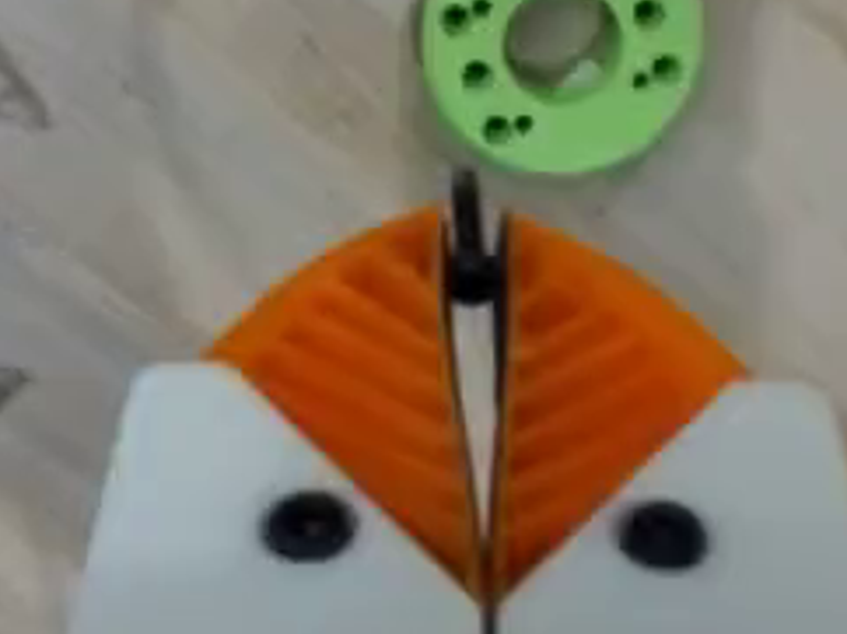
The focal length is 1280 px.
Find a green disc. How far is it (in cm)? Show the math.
Position in the image: (558, 120)
Endpoints: (421, 38), (701, 38)
Span in pixels = 701 - 421 = 280 px
Real span ≈ 8.8 cm
Distance = focal length × real span / span in pixels = 1280 × 8.8 / 280 = 40.2 cm
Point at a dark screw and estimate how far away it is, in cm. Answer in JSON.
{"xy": [309, 527], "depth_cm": 14.1}
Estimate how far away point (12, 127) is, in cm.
43.1
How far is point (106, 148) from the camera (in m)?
0.434
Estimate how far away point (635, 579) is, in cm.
13.3
